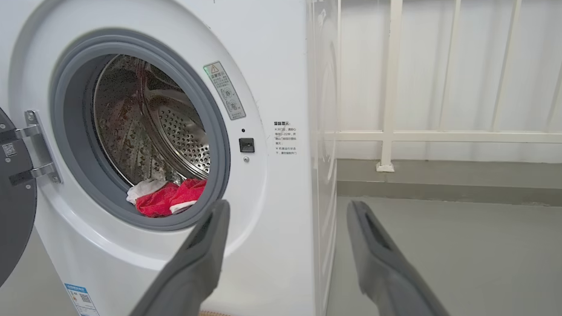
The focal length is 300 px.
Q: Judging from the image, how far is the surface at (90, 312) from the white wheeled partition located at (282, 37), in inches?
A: I don't see the white wheeled partition anywhere in the frame.
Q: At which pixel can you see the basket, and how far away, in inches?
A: I can't find the basket in this picture.
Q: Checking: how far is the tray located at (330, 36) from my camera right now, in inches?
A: I can't spot any tray.
